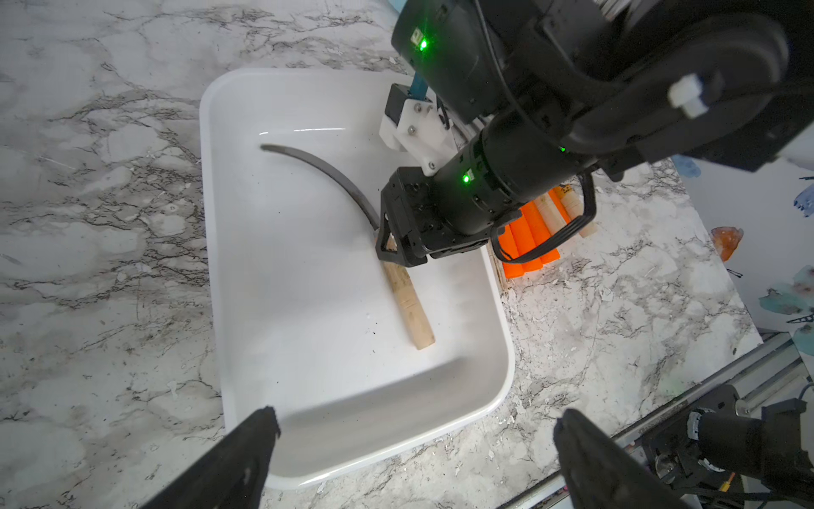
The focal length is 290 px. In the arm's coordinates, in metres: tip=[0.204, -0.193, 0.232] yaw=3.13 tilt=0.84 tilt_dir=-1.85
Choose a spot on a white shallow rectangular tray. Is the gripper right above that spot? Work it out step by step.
White shallow rectangular tray: pixel (318, 354)
Where the gripper would land: (350, 381)
Gap right in the image: about -0.034 m
Gap up in the image: about 0.025 m
Image right, in the arm's axes = (cos(yaw), sin(yaw)) = (cos(3.13), sin(3.13)) = (-1.000, 0.012)
Image up, in the arm's axes = (-sin(yaw), cos(yaw)) = (-0.012, -1.000)
Move = gap right * image right + gap up * image up = -0.034 * (-1.000, 0.012) + 0.025 * (-0.012, -1.000) = (0.034, -0.025) m
Goal = tip + move = (0.204, -0.193) + (0.034, -0.025) = (0.238, -0.218) m
Distance to move = sqrt(0.034^2 + (-0.025)^2) = 0.042 m
Lined up (within 0.02 m)? 0.042 >= 0.02, so no
